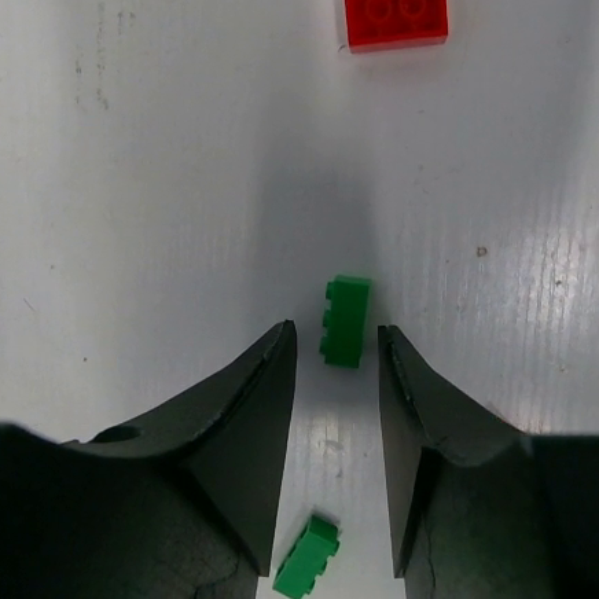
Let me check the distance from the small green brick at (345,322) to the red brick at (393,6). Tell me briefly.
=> Roughly 3.1 in.
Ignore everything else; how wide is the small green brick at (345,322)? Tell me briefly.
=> Just about 0.5 in.
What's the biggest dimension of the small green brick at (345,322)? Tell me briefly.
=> About 1.0 in.
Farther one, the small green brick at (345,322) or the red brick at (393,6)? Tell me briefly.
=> The small green brick is farther.
